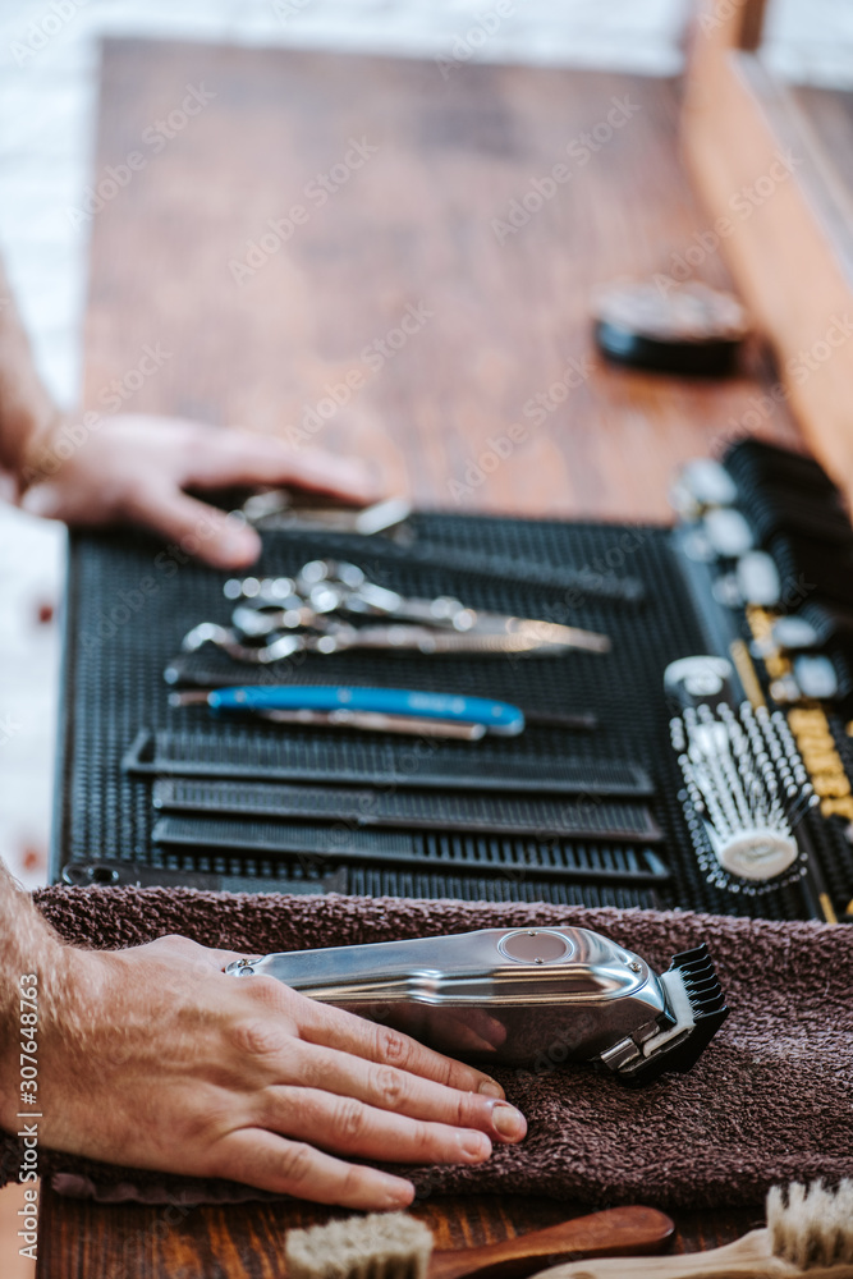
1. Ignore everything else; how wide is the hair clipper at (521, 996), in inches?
Probably around 1.8in.
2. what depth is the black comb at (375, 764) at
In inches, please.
The depth is 31.0in.
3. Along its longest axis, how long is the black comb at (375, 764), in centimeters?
About 20.9cm, I think.
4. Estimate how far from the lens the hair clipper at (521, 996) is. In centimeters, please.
It's roughly 65.1cm from the lens.
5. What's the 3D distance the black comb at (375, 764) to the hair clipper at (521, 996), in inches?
Straight line: 6.3in.
